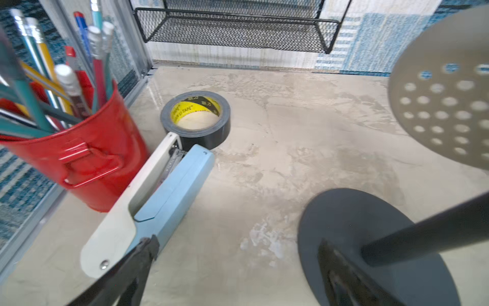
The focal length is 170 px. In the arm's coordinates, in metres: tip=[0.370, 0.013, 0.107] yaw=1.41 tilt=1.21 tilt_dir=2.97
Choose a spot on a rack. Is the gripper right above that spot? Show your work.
Rack: at (286, 22)
Where the gripper would land: (235, 273)
Gap right in the image ≈ 0.083 m
Gap up in the image ≈ 0.306 m
Image right, in the arm's axes = (cos(yaw), sin(yaw)) = (cos(1.41), sin(1.41)) = (0.160, 0.987)
Image up, in the arm's axes = (-sin(yaw), cos(yaw)) = (-0.987, 0.160)
Move = gap right * image right + gap up * image up = 0.083 * (0.160, 0.987) + 0.306 * (-0.987, 0.160) = (-0.289, 0.131) m
New position = tip + move = (0.370, 0.013) + (-0.289, 0.131) = (0.081, 0.144) m
Distance to move = sqrt((-0.289)^2 + 0.131^2) = 0.317 m
Lined up (within 0.02 m)? 0.317 >= 0.02, so no
